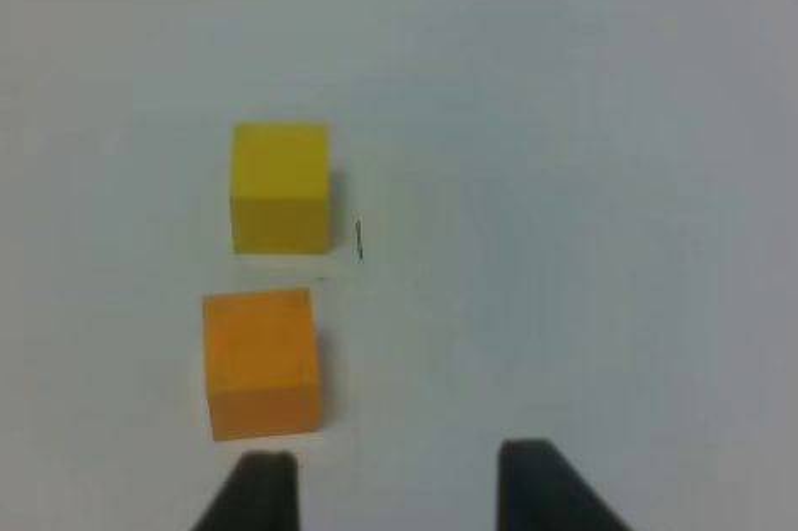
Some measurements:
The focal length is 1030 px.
The off-center distance of the orange cube from the gripper centerline is 0.03 metres left.
The camera depth at the orange cube is 0.36 metres.
